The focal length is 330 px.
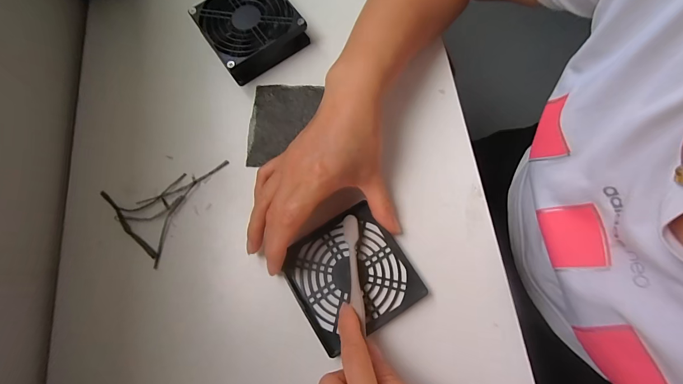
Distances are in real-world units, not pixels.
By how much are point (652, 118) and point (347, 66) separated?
209mm

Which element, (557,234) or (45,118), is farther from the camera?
(45,118)

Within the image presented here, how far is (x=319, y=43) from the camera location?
0.357m

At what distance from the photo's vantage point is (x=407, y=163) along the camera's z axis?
319mm

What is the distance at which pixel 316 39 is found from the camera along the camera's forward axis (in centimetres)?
35.7

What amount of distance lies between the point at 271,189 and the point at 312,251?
0.223 ft

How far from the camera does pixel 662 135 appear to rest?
20.0cm

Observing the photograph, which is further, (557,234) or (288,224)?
(557,234)

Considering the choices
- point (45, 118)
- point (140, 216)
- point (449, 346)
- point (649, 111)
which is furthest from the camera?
point (45, 118)

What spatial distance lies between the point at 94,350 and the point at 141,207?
1.265 ft

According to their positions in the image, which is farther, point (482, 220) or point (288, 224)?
point (482, 220)

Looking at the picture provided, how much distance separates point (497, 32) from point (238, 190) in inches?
17.75

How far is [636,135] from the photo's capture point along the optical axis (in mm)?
213

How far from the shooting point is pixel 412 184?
312 mm

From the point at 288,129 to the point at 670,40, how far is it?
27.8 centimetres

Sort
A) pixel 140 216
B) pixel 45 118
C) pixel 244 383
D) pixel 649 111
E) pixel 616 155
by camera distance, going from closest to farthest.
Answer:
pixel 649 111
pixel 616 155
pixel 140 216
pixel 45 118
pixel 244 383

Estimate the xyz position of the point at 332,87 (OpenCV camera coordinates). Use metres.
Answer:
(-0.008, -0.088, 0.274)

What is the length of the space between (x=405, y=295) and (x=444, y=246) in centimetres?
5.6

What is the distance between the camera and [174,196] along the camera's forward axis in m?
0.314

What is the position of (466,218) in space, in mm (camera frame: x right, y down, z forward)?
(113, 24, 298)

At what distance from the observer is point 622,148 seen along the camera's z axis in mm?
224

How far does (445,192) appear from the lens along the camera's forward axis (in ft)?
1.005

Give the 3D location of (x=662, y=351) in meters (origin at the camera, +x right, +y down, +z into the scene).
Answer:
(0.203, 0.101, 0.208)
